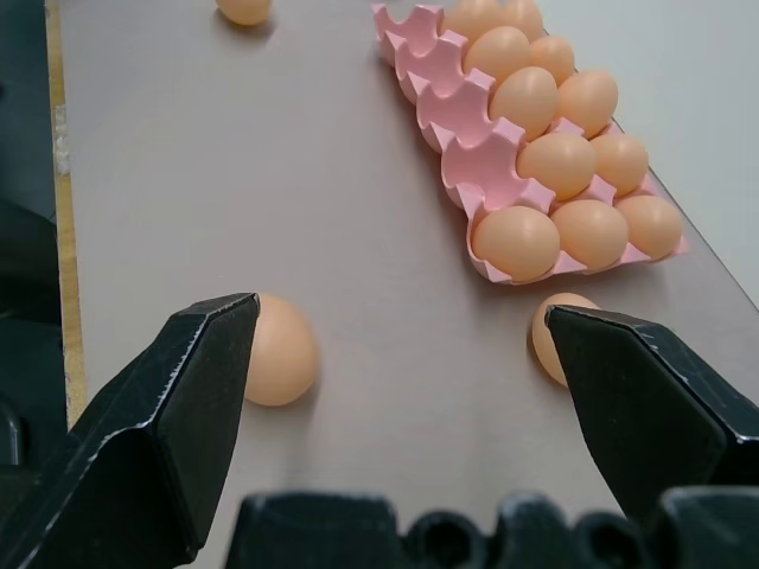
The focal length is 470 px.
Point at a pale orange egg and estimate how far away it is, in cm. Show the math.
Pixel: (525, 100)
Endpoints: (501, 84), (553, 115)
Size in pixels = √((553 - 501)² + (115 - 84)²) = 61 px
Actual size ≈ 3.7 cm
Distance from the camera = focal length · actual size / size in pixels = 470 · 3.7 / 61 = 28.5 cm
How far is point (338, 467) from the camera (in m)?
0.188
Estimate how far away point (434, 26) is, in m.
0.335
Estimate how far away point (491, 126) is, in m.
0.277
